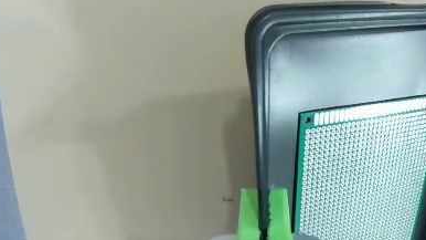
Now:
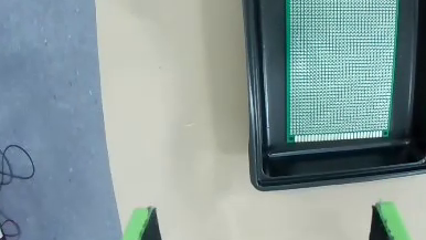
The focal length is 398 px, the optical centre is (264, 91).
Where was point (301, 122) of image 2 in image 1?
out of view
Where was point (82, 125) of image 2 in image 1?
out of view
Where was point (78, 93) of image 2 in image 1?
out of view
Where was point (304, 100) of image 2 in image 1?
out of view
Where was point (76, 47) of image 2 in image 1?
out of view
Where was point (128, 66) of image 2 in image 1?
[58, 206]
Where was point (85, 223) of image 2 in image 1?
out of view
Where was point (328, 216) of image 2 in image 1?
out of view
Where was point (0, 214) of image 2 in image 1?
out of view
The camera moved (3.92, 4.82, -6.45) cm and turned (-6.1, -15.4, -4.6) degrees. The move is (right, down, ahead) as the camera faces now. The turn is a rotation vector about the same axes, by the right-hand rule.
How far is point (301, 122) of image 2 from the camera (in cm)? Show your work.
Match in image 1: out of view, so can't triangulate
Depth ≈ 28.8 cm
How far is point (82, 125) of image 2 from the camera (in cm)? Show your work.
Match in image 1: out of view, so can't triangulate
Depth ≈ 121.4 cm
